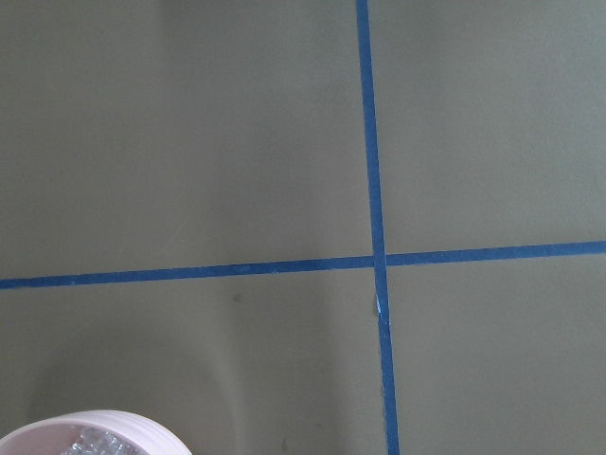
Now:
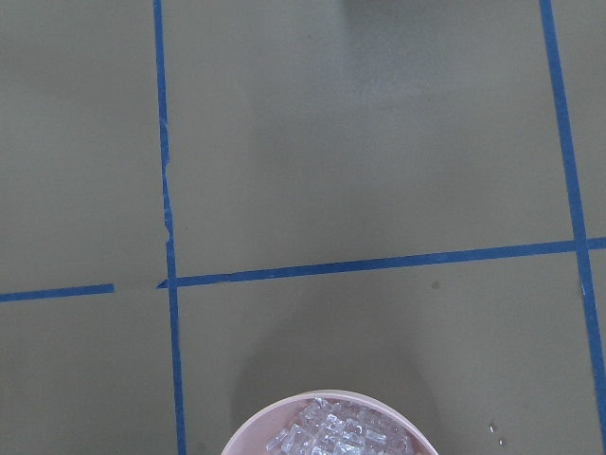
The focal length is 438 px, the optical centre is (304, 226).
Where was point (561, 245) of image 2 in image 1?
[361, 260]
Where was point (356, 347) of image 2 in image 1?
[155, 361]
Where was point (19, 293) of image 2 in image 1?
out of view
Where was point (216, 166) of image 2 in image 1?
[19, 160]
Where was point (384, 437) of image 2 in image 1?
out of view
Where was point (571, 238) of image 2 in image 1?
[370, 253]
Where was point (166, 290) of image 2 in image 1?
out of view
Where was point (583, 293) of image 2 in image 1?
[378, 310]
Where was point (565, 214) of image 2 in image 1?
[366, 228]
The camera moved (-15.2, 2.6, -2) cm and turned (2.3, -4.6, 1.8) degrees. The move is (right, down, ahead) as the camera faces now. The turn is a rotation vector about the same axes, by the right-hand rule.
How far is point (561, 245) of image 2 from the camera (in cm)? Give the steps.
Match in image 1: (361, 260)
Lens distortion: small
With the camera's turn undone = (361, 260) rotated by (-2.3, 4.6, -1.8) degrees = (399, 276)
Disparity in x = 399 - 561 = -162 px
Pixels from centre = 399 - 304 = 95 px
Depth = (focal length * move right - pixels from centre * move ahead) / disparity = (438 * (-15.2) - 95 * (-2)) / (-162) = (-6657.6 - (-190)) / (-162) = -6467.6 / (-162) = 39.9 cm
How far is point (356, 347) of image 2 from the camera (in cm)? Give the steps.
Match in image 1: (155, 361)
Lens distortion: small
With the camera's turn undone = (155, 361) rotated by (-2.3, 4.6, -1.8) degrees = (196, 381)
Disparity in x = 196 - 356 = -160 px
Pixels from centre = 196 - 304 = -108 px
Depth = (focal length * move right - pixels from centre * move ahead) / disparity = (438 * (-15.2) - (-108) * (-2)) / (-160) = (-6657.6 - 216) / (-160) = -6873.6 / (-160) = 43.0 cm
